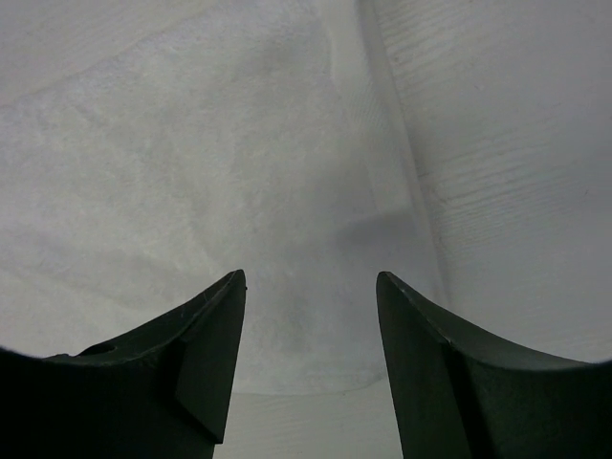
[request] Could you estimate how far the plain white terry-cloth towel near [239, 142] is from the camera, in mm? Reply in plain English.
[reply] Seen from the camera, the plain white terry-cloth towel near [239, 142] lies at a depth of 199 millimeters.
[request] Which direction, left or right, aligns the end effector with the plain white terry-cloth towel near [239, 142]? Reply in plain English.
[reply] In the photo, the plain white terry-cloth towel near [239, 142] is found to the left of the gripper.
